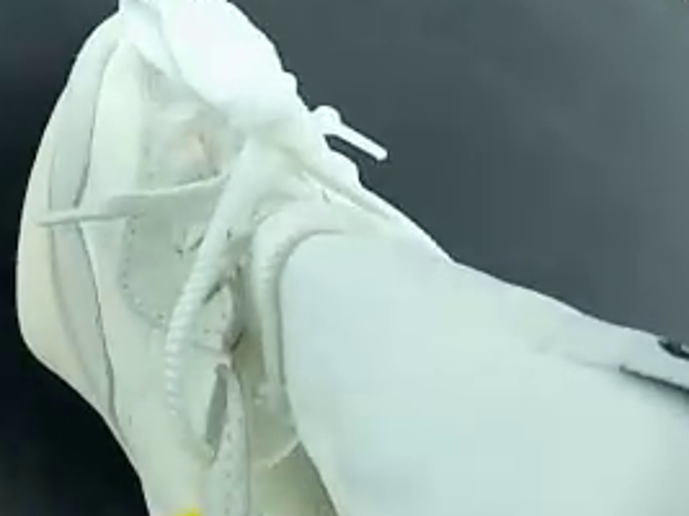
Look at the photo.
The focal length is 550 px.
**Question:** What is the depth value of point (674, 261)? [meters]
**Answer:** The depth is 0.298 m.

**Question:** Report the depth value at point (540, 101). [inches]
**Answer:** Maybe 11.0 in.

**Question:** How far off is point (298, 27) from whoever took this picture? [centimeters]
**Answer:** Looks like 24.5 cm.

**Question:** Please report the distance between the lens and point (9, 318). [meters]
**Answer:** Around 0.188 m.

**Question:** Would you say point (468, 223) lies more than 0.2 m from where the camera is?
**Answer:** yes

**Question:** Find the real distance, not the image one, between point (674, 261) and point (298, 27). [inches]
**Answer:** Around 10.2 in.

